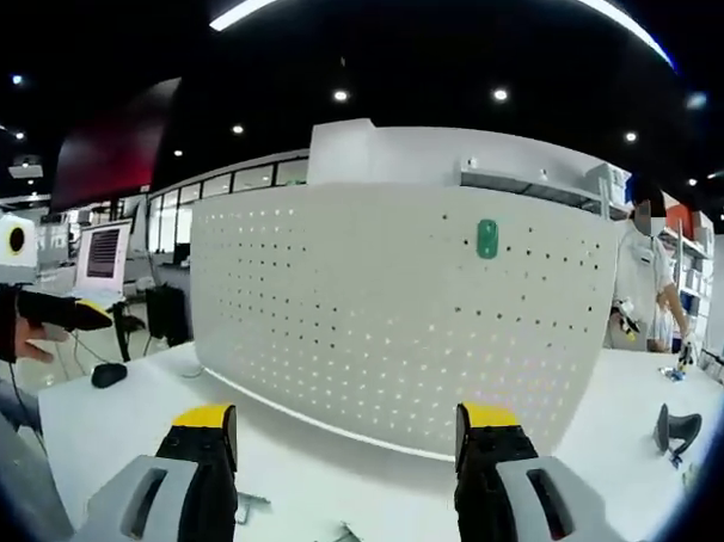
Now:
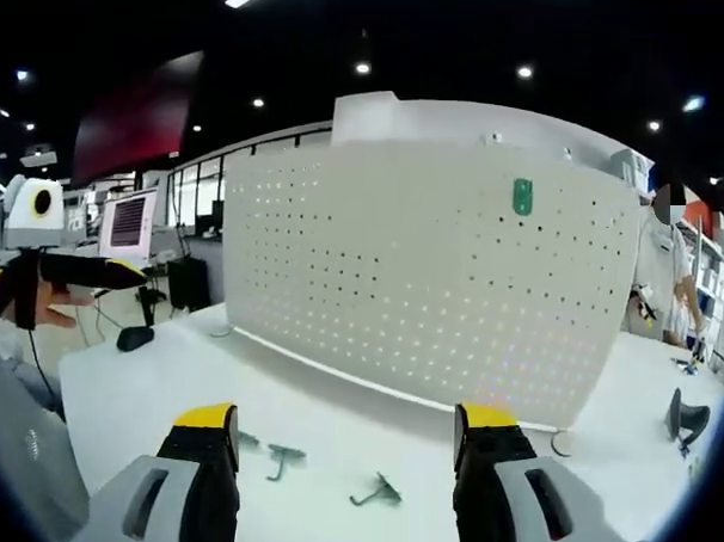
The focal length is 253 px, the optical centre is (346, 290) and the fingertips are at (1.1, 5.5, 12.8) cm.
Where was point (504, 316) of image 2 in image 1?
[476, 351]
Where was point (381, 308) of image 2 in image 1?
[360, 345]
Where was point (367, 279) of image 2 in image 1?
[343, 316]
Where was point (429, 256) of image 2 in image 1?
[398, 295]
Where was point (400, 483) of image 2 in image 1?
[363, 531]
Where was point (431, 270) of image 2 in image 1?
[402, 309]
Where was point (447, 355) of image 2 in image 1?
[425, 391]
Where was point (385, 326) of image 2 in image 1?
[366, 363]
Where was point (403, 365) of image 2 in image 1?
[386, 404]
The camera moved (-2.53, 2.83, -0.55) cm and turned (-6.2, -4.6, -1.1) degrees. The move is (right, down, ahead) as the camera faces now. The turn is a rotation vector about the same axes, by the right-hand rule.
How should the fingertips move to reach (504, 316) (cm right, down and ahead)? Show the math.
Same point in image 1: (476, 351)
Lens distortion: too large to triangulate
Estimated depth ≈ 26.9 cm
Right of the camera ≈ 19.6 cm
Down from the camera ≈ 3.3 cm
From the fingertips = (right, down, depth) - fingertips = (19.6, 3.3, 26.9) - (1.1, 5.5, 12.8) = (18.5, -2.2, 14.1) cm
Between the fingers? no
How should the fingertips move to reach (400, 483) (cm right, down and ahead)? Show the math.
Same point in image 1: (363, 531)
Lens distortion: too large to triangulate
Estimated depth ≈ 21.1 cm
Right of the camera ≈ 5.9 cm
Down from the camera ≈ 21.1 cm
From the fingertips = (right, down, depth) - fingertips = (5.9, 21.1, 21.1) - (1.1, 5.5, 12.8) = (4.8, 15.6, 8.3) cm
Between the fingers? no
